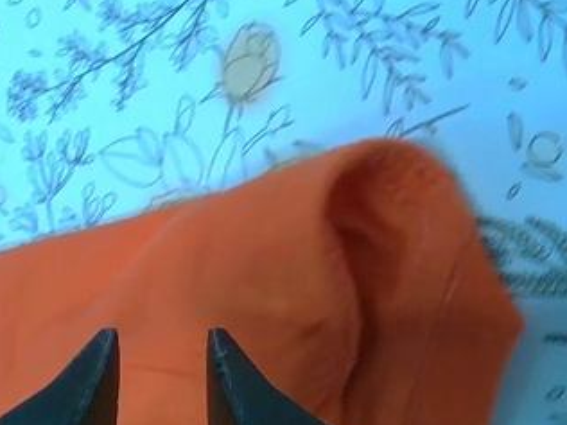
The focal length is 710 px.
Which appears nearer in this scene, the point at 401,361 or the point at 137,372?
the point at 401,361

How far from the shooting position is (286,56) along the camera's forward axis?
17.7 centimetres

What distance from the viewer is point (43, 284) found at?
231 millimetres

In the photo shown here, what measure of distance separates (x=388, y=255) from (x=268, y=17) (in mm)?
67

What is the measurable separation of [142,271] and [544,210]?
0.350ft

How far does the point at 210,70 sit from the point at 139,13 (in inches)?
1.26

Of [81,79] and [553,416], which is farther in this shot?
[81,79]

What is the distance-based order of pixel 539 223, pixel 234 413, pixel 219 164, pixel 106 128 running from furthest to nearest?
1. pixel 106 128
2. pixel 219 164
3. pixel 539 223
4. pixel 234 413

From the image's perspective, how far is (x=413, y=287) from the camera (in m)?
0.159

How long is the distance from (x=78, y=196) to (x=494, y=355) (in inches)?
5.27

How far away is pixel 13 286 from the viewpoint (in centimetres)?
24.1

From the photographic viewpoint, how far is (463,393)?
0.156 meters

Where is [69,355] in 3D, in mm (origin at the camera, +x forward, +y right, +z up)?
(221, -70, -47)

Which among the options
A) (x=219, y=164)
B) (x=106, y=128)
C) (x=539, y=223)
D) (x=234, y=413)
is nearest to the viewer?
(x=234, y=413)

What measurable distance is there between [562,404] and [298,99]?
0.289ft

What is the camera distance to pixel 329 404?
0.543 ft

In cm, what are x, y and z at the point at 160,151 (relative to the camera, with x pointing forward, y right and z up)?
(20.2, -3.6, 1.8)

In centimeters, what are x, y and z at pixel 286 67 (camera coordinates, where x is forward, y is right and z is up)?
(17.7, 0.0, 3.5)

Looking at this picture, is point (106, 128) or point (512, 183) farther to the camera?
point (106, 128)

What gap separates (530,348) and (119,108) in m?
0.129

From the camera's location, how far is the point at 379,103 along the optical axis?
0.165m

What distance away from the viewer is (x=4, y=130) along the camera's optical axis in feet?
0.792

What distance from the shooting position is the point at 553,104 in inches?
5.76
